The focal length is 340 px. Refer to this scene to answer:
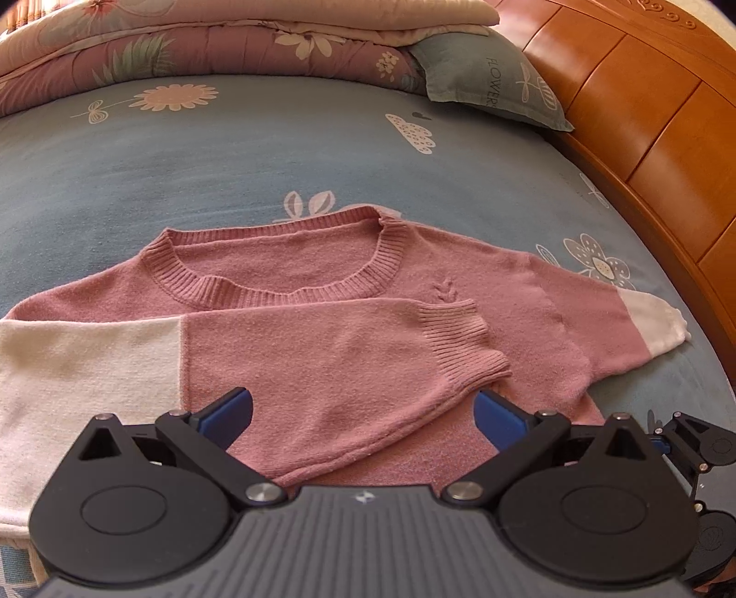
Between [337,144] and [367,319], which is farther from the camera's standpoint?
[337,144]

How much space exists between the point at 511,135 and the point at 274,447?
77.4 centimetres

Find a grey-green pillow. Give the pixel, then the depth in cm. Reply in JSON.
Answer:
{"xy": [497, 83], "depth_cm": 57.8}

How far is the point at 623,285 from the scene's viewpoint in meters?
0.411

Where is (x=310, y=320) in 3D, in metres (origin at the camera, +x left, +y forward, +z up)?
(0.036, 0.225, -0.007)

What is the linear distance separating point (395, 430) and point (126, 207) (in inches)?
11.66

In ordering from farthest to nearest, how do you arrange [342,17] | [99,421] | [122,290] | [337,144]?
[342,17] → [337,144] → [122,290] → [99,421]

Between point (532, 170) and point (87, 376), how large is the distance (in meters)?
0.698

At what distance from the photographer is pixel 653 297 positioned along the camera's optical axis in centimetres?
40.8

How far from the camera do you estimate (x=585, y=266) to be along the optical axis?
406mm

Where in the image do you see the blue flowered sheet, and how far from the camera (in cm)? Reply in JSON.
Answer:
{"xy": [230, 157], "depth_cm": 33.1}

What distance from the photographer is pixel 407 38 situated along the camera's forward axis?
1.959ft

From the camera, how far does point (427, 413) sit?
202 mm

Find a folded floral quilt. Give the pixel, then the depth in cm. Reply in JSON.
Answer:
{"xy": [184, 46], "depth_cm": 42.9}

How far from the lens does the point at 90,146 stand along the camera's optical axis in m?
0.289

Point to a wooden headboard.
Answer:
(644,120)

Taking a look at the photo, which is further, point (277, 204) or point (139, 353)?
point (277, 204)

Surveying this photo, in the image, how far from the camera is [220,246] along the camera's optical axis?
24.8 cm

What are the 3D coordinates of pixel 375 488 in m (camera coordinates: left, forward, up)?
(-0.002, 0.061, -0.035)

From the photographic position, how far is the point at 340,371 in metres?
0.210

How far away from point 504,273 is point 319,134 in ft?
0.955
